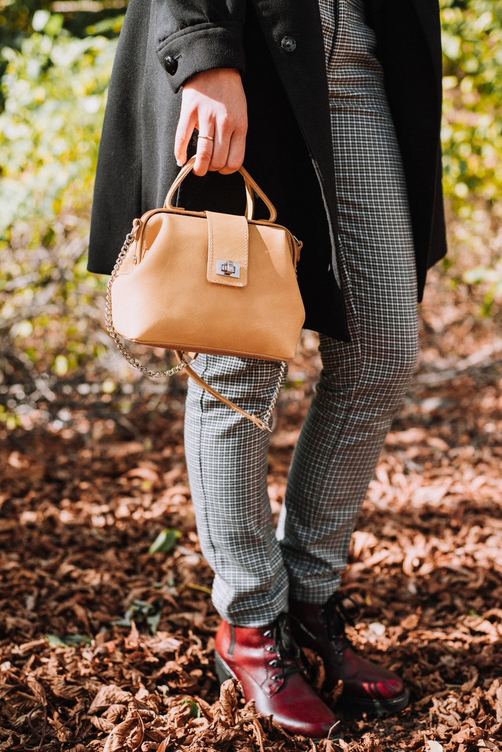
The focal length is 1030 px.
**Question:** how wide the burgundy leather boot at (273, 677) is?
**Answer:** 0.10 m

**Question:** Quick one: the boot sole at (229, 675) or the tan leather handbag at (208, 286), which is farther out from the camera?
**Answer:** The boot sole

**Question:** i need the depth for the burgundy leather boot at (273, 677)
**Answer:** 1.39 m

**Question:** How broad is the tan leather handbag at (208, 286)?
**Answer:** 0.25 m

